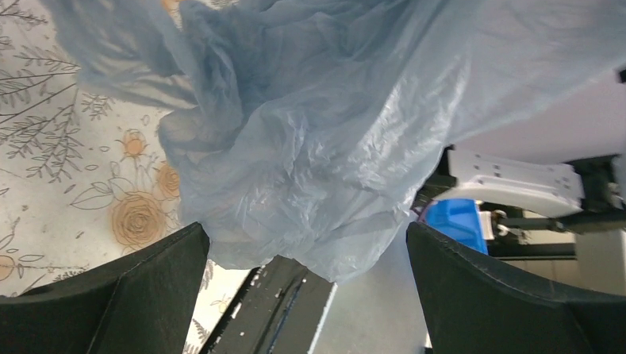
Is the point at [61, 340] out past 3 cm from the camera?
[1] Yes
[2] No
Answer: [1]
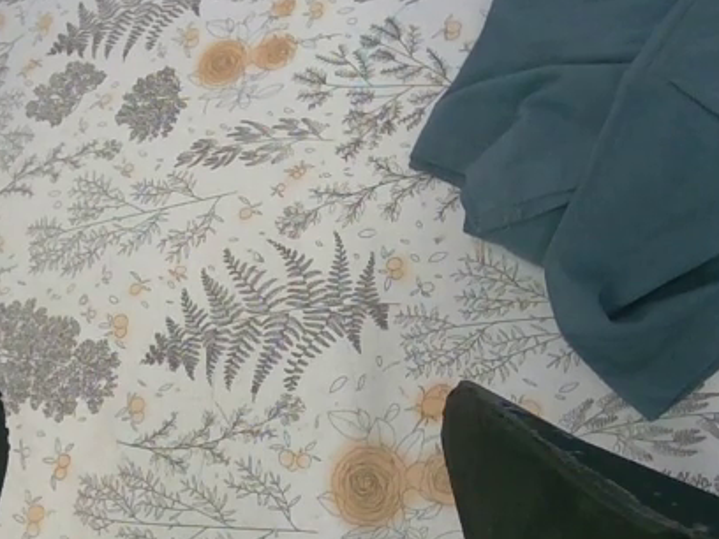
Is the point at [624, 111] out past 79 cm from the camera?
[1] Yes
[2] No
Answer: [2]
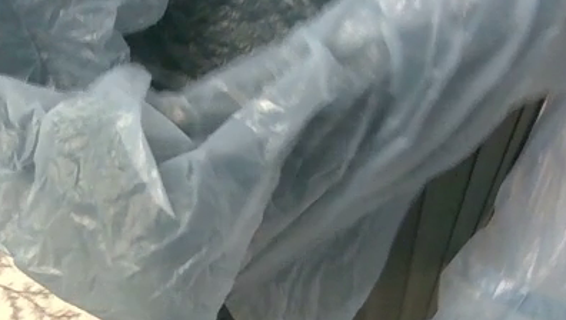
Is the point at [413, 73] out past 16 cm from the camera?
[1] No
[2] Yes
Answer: [1]
